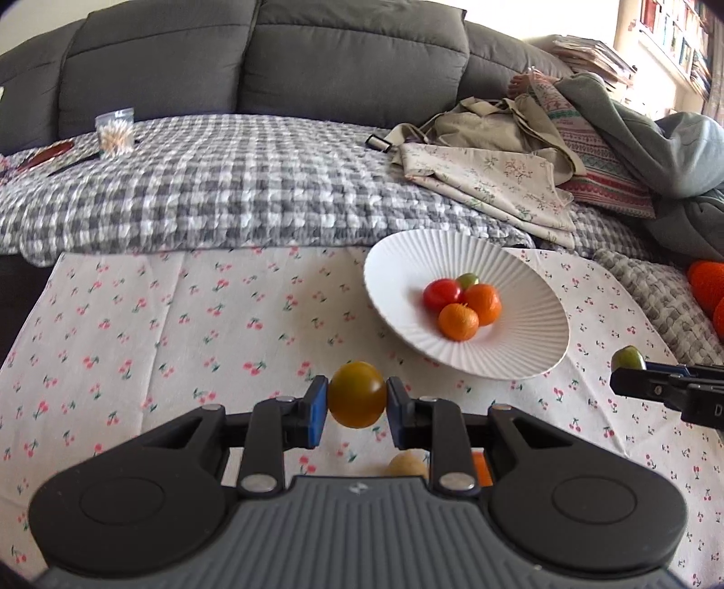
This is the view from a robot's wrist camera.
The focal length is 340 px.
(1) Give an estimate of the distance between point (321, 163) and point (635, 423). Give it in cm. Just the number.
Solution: 51.6
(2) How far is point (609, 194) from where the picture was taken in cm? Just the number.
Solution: 54.2
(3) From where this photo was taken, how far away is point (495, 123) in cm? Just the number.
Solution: 65.4
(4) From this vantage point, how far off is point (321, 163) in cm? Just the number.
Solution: 44.9
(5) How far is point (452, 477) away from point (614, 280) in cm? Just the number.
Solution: 52.7
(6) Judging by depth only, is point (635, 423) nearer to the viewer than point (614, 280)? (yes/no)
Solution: Yes.
